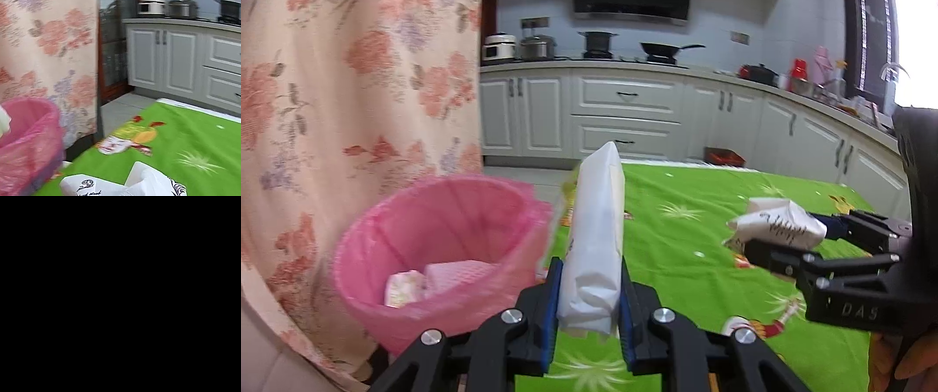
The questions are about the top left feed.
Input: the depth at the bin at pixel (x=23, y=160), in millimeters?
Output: 251 millimeters
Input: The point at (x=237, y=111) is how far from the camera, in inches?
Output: 60 inches
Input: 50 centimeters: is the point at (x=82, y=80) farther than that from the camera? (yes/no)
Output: Yes
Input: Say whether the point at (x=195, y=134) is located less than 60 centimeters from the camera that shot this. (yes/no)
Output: Yes
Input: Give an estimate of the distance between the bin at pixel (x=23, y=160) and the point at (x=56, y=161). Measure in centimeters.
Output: 8 centimeters
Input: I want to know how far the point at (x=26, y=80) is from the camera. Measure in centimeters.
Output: 52 centimeters
